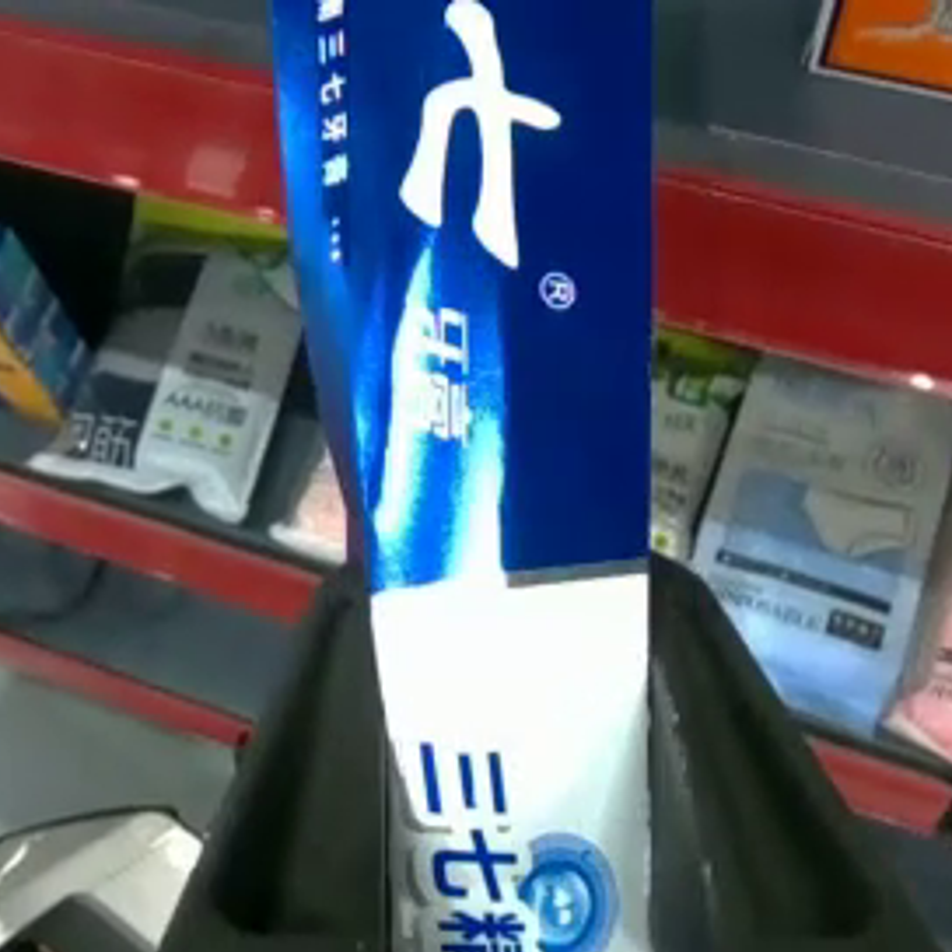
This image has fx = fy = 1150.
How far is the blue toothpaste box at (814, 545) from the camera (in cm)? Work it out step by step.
Physical span ~ 11.9 cm
Edge pixels: (706, 519), (921, 571)
Apparent span = sqrt((921 - 706)**2 + (571 - 519)**2) = 221 px
Depth = focal length * physical span / apparent span = 1150 * 11.9 / 221 = 61.9 cm
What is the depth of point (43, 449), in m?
0.75
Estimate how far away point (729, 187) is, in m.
0.26
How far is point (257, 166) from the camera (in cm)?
31.1
